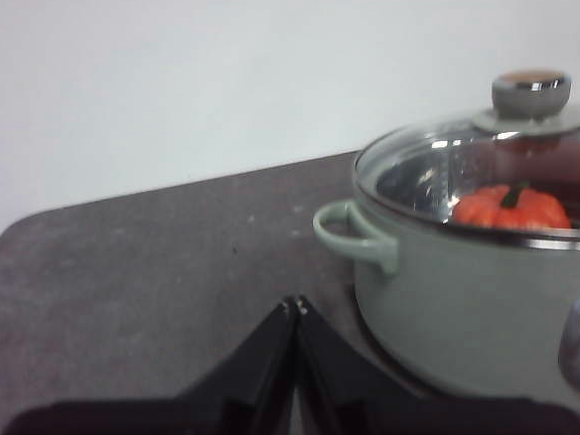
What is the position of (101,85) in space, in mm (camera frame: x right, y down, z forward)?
(-296, -208, 724)

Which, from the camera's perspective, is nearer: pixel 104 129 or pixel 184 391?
pixel 184 391

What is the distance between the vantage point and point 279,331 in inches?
4.16

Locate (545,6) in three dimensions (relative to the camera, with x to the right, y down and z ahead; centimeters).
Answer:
(44.5, -36.8, 79.7)

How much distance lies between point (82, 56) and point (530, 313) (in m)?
0.706

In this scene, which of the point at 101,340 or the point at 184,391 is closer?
the point at 184,391

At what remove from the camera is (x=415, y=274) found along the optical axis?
27.0 cm

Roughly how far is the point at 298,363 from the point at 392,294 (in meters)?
0.196

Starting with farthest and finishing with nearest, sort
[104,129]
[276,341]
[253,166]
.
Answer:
[253,166] → [104,129] → [276,341]

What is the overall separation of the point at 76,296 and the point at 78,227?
0.697 ft

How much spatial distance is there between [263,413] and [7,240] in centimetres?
73.7

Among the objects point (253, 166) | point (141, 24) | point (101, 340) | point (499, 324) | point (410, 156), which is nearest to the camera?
point (499, 324)

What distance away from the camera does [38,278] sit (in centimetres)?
56.1

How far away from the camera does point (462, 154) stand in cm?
40.4

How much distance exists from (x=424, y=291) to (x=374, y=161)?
0.452ft

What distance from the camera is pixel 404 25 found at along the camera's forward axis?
770 millimetres

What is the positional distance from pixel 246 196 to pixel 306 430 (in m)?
0.612

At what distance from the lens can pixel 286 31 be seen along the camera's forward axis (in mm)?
741

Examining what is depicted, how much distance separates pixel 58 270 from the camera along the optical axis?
1.879 feet

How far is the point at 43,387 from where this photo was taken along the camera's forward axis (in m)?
0.385

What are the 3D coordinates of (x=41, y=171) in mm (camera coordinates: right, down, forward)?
(-405, -75, 755)

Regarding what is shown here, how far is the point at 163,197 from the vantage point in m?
0.756

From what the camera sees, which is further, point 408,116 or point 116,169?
point 408,116
